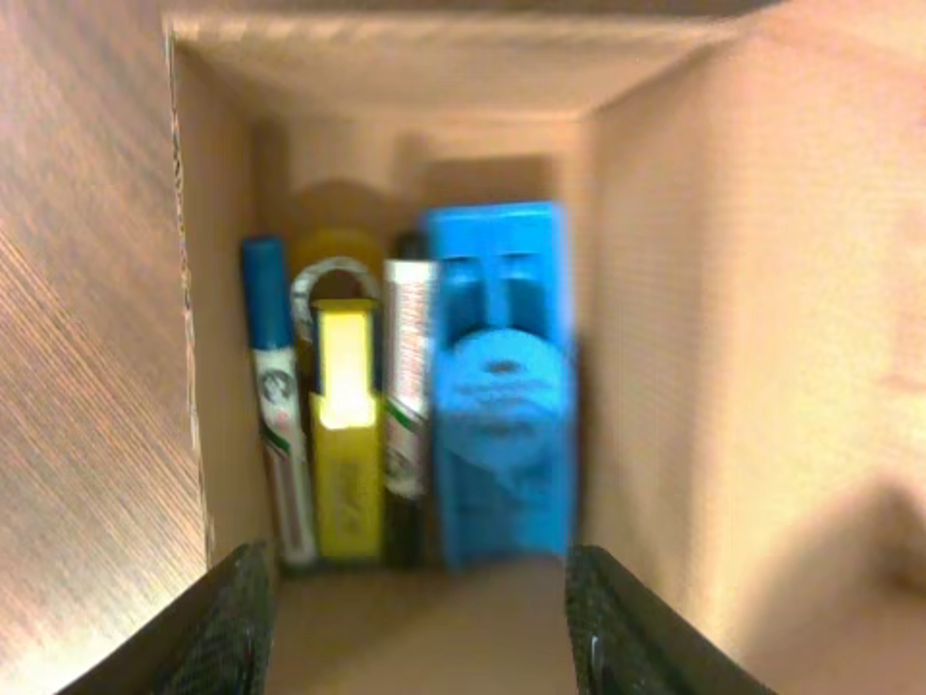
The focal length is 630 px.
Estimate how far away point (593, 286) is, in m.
0.261
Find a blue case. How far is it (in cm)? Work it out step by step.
Position in the image: (502, 344)
Opposite edges: (495, 206), (509, 555)
Apparent size = sqrt((509 - 495)^2 + (555 - 206)^2) = 349 px
Real size ≈ 14.4 cm
Depth = focal length * real size / apparent size = 630 * 14.4 / 349 = 26.0 cm
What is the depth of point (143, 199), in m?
0.246
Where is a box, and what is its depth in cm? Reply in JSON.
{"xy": [442, 114], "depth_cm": 24.6}
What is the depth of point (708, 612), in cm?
19.7
